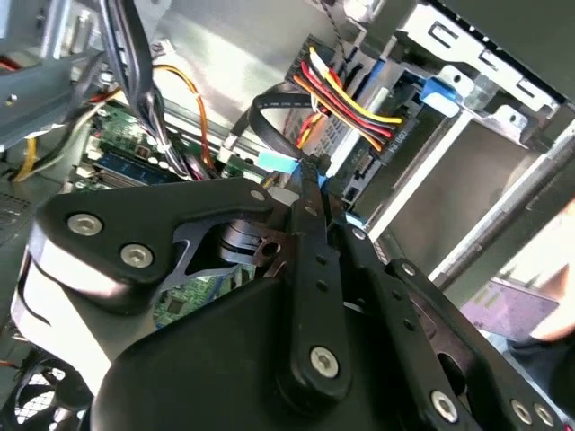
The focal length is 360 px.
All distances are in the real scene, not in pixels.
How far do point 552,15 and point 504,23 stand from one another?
0.017 metres

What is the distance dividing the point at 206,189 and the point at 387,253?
0.657 feet

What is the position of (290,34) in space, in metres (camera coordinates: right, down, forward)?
(0.004, -0.142, 0.281)

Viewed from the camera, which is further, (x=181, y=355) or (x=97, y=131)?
(x=97, y=131)

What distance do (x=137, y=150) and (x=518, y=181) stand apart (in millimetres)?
271

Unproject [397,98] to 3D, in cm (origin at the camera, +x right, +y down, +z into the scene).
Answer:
(5.3, -5.5, 16.9)

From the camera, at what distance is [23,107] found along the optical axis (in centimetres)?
17.5

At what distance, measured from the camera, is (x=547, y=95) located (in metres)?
0.147

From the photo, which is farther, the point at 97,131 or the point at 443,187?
the point at 97,131

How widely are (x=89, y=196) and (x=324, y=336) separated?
5.9 centimetres

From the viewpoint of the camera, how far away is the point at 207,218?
94 millimetres

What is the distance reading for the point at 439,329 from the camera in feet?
0.332

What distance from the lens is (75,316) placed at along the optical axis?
66mm

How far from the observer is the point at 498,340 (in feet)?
1.624

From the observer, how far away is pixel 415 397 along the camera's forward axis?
64mm

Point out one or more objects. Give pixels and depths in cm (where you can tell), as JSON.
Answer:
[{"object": "disk", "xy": [439, 95], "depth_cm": 15.0}, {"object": "flat black cable", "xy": [272, 136]}]

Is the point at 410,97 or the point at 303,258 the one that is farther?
the point at 410,97

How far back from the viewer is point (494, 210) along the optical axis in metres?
0.178
